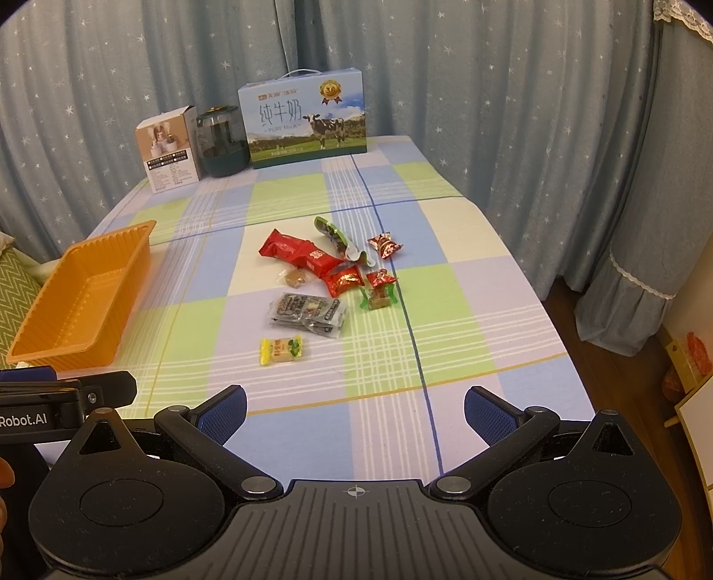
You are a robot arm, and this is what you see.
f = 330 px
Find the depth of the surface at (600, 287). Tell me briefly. The distance from the camera to the surface at (600, 287) is 113.6 centimetres.
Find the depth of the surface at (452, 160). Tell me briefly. The distance from the camera to the surface at (452, 160) is 95.9 centimetres.
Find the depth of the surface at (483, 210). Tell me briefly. The distance from the camera to the surface at (483, 210) is 118.5 centimetres.
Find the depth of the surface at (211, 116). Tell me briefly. The distance from the camera to the surface at (211, 116) is 60.9 centimetres.
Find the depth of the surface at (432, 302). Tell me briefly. The distance from the camera to the surface at (432, 302) is 38.5 centimetres.
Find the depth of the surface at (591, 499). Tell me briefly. The distance from the camera to the surface at (591, 499) is 4.4 centimetres.
